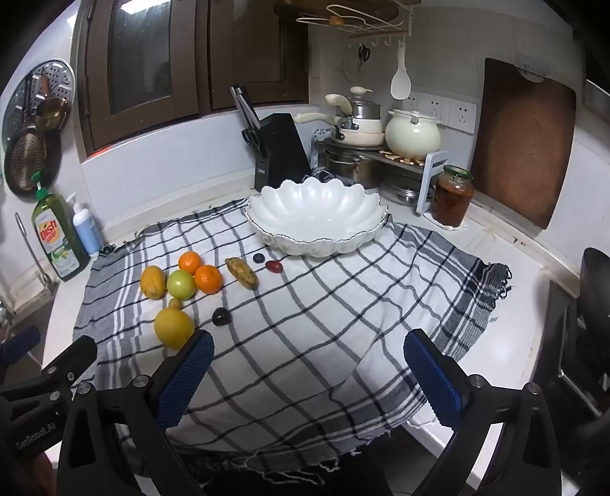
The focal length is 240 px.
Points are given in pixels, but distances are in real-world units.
distance from point column 369, row 407 to point column 462, row 284 is roughly 0.28 m
As the crow flies, point column 481, row 281 to point column 276, row 83 is 0.82 m.
Out of point column 228, row 237 and point column 276, row 83, closest to the camera is point column 228, row 237.
As far as I can tell, point column 206, row 208 is 0.60 m from the camera.
The photo places point column 119, row 168 at a depth of 0.44 m.
Seen from the camera, point column 462, row 284 lies further off than point column 369, row 407 by about 0.14 m.
Measured from the camera, point column 481, row 281 is 0.36 m away.
